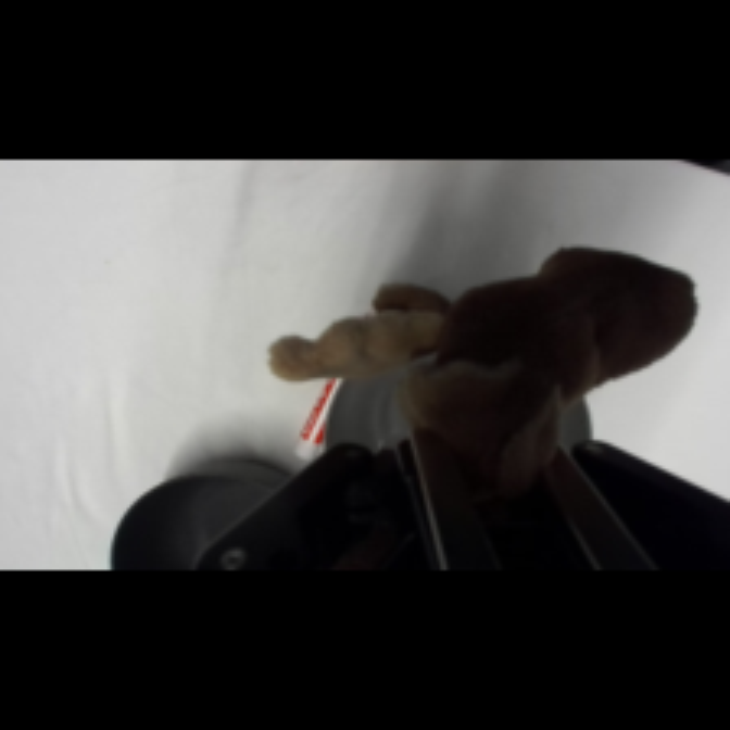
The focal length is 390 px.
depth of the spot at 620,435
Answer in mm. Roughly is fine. About 316 mm from the camera.
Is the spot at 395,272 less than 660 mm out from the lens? yes
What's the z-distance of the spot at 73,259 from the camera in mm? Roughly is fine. Depth: 308 mm.
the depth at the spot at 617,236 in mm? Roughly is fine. Approximately 282 mm.
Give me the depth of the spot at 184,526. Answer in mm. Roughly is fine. About 338 mm.
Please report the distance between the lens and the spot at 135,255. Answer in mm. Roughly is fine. Close to 305 mm.
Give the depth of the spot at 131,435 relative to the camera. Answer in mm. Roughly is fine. Close to 342 mm.
